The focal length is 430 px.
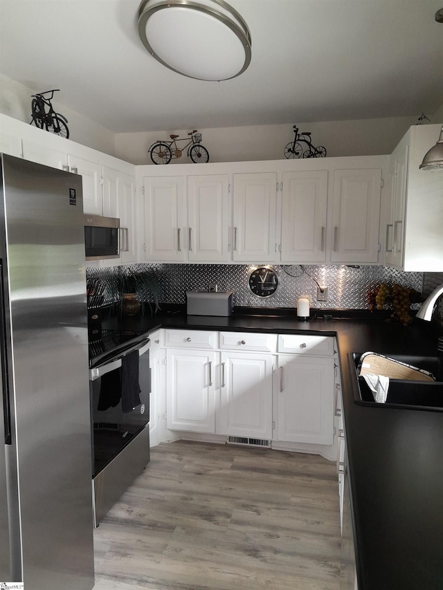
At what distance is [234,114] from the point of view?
332 cm

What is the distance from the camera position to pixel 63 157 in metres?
2.60

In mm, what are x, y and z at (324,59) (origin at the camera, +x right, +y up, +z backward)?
(554, 1264, -2312)

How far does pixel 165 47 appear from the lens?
1.90 m

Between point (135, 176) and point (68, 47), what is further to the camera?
point (135, 176)

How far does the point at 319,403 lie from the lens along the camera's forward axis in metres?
3.12

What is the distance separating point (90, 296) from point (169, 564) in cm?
193

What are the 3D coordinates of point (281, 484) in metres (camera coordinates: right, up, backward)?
(0.39, -1.23, -2.80)

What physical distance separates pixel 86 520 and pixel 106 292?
1.93m

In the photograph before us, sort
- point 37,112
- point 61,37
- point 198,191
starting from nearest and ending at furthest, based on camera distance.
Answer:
point 61,37 < point 37,112 < point 198,191

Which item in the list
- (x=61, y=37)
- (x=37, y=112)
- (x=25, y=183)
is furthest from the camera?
(x=37, y=112)

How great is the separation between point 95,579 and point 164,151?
3152mm

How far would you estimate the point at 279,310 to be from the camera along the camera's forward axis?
3.73 m

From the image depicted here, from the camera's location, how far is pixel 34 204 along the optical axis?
61.2 inches

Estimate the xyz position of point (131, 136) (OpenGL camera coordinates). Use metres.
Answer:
(-0.81, 1.44, -3.92)

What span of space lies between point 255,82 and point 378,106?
1043mm

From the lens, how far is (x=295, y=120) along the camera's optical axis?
3477 millimetres

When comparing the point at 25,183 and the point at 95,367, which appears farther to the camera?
the point at 95,367

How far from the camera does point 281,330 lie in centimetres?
311

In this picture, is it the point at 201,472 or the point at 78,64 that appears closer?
the point at 78,64

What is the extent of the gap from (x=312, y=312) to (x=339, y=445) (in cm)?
143

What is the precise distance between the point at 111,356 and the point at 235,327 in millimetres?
1042

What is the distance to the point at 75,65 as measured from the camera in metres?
2.41
